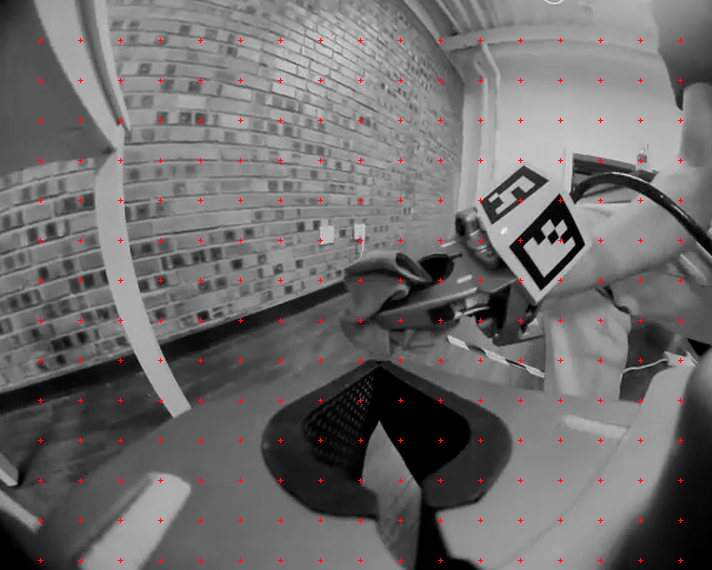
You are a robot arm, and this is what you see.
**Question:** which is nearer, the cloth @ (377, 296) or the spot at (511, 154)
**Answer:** the cloth @ (377, 296)

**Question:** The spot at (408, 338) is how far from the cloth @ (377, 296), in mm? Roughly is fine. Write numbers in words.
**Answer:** fifty-nine millimetres

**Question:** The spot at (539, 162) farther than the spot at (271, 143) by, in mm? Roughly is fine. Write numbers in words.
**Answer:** eight hundred ten millimetres

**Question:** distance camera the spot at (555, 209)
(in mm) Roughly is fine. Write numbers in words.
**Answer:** eighty-nine millimetres

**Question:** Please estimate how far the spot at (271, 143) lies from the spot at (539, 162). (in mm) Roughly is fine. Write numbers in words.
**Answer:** two thousand six hundred forty-four millimetres

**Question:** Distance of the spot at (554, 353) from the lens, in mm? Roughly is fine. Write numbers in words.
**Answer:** six hundred seventy-eight millimetres

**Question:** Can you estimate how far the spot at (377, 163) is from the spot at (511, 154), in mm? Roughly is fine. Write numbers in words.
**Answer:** one thousand eight hundred eighty millimetres

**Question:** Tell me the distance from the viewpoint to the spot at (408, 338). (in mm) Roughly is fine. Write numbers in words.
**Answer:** one hundred ninety-six millimetres

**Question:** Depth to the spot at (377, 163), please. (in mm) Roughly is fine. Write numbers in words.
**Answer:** one thousand one hundred seventy-nine millimetres

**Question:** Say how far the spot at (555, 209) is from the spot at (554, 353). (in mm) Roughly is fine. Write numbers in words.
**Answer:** one thousand thirty-three millimetres

